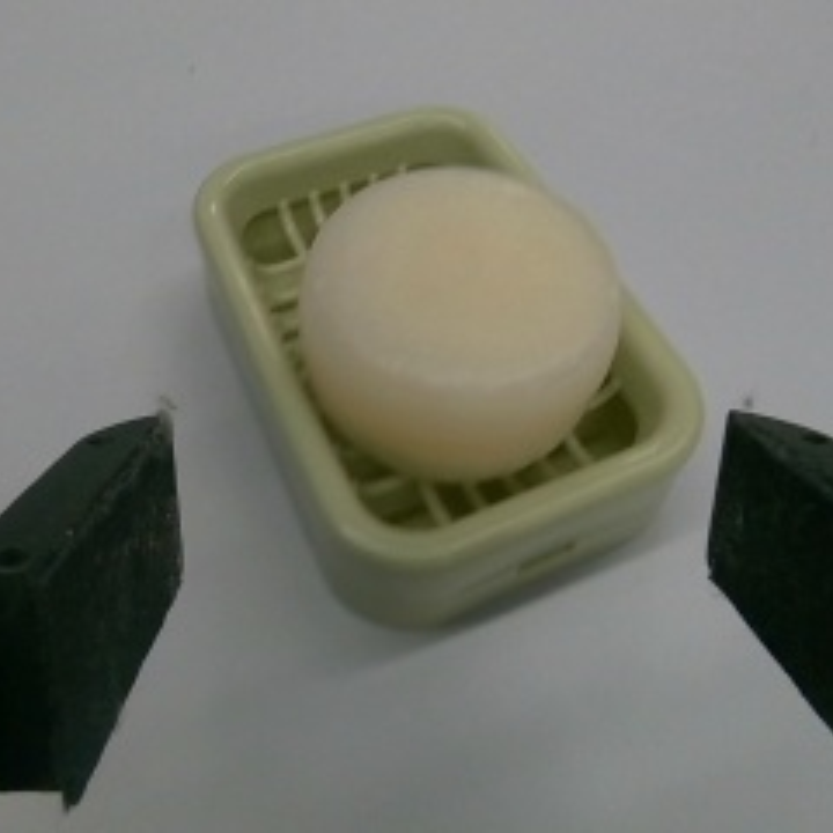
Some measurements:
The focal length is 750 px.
**Question:** width check, the round cream soap bar vs 100 mm: is it wider
Options: No | Yes
**Answer:** No

**Question:** How far off is the round cream soap bar from whoever took this picture?
Options: 76 mm | 40 mm | 144 mm
**Answer:** 144 mm

**Question:** depth of the pale green slotted soap dish
Options: 144 mm | 77 mm
**Answer:** 144 mm

